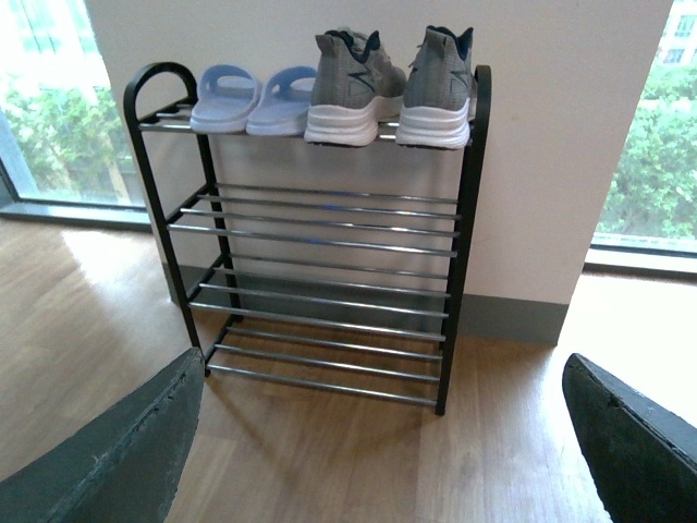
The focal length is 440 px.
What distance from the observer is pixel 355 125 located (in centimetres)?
52.7

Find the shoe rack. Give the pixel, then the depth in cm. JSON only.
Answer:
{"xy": [463, 217], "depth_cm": 57.8}

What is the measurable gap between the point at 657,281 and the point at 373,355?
75.5 centimetres

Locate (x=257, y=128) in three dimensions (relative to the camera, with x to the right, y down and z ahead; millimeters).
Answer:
(-119, -181, 565)

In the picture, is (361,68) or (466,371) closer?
(361,68)

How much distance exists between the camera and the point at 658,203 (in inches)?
41.74

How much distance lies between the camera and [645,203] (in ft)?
3.504

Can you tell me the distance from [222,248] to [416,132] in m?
0.562

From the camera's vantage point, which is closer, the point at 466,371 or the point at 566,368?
the point at 566,368

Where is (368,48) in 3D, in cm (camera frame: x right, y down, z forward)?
(2.4, -26.5, 52.4)

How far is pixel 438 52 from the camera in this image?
47.4cm

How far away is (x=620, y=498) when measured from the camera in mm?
81

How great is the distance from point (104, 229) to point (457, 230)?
1280 mm

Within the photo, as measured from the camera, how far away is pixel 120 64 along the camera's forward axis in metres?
0.771

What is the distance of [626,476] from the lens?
0.079 meters

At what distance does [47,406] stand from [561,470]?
0.970 m

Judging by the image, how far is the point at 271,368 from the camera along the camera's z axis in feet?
2.991

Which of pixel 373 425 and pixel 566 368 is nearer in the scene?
pixel 566 368
